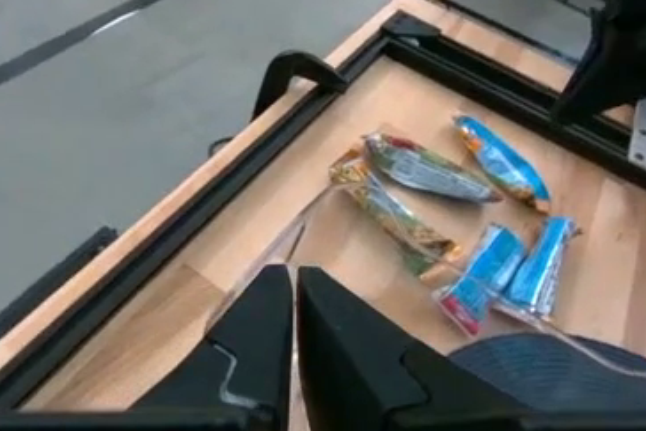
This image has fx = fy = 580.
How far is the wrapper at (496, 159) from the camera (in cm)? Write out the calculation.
Actual size ≈ 11.8 cm
Edge pixels: (455, 123), (548, 204)
Size in the image = √((548 - 455)² + (204 - 123)²) = 123 px
Depth = focal length × actual size / size in the image = 580 × 11.8 / 123 = 55.6 cm
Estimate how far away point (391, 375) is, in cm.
6.5
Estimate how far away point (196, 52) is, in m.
2.076
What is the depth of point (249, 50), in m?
2.147
